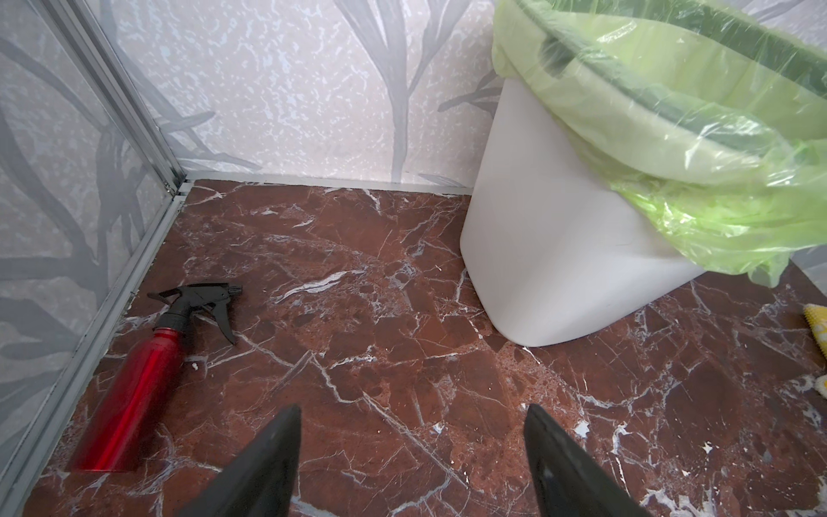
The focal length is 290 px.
Measured against the claw, the red spray bottle at <125, 421> lies left.
The remaining forward travel before the fingers are even with the red spray bottle at <125, 421> is 11.2 centimeters.
